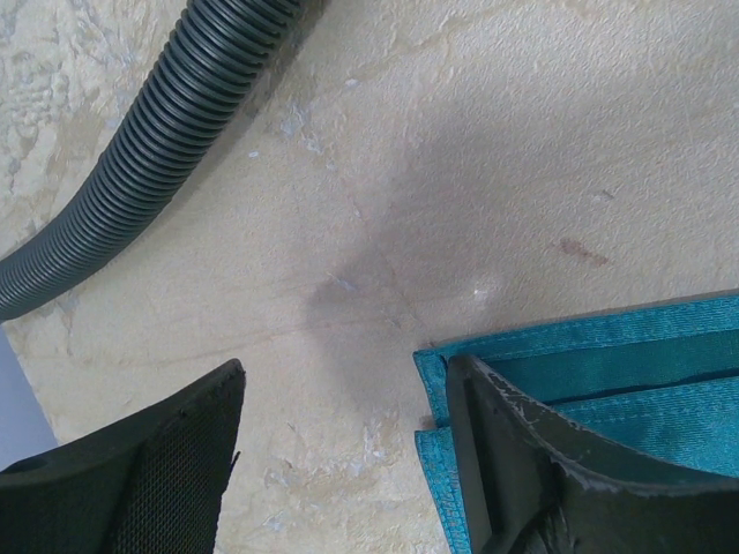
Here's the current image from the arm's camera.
[request] Quick one: lateral offset from the jaws to the black corrugated hose @ (230, 31), in centimetres? Tell me briefly.
[reply] Just about 3.2 centimetres left.
[request] How far away along the pointing direction is the black corrugated hose @ (230, 31) from the gripper fingertips, in centimetres? Tell me briefly.
[reply] 5.6 centimetres from the fingertips.
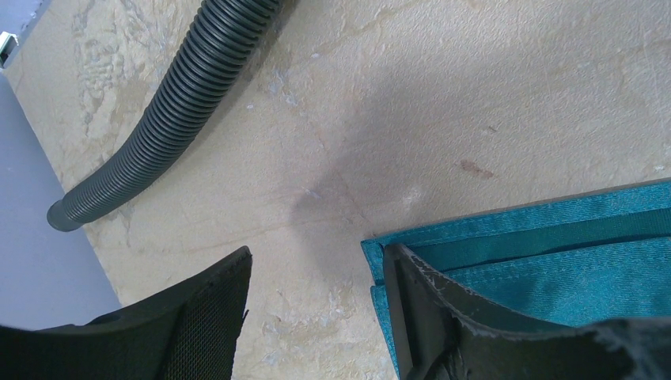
[request] Quick one: lateral offset from the jaws to the black corrugated hose @ (231, 21), in centimetres? Tell me briefly.
[reply] Just about 3.5 centimetres left.
[request] How far away along the pointing direction is the black corrugated hose @ (231, 21) from the gripper fingertips, in centimetres? Tell me briefly.
[reply] 5.6 centimetres from the fingertips.
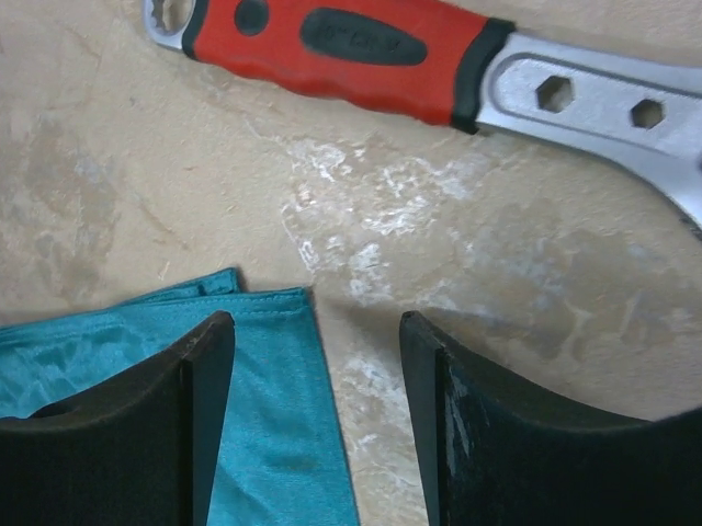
[request] Quick one: lateral offset from the jaws to the cloth @ (20, 366), in centimetres? Tell me briefly.
[reply] Just about 16.2 centimetres left.
[request] How far away along the pointing direction is the cloth @ (20, 366) from the gripper fingertips, in centimetres? Tell me briefly.
[reply] 3.8 centimetres from the fingertips.
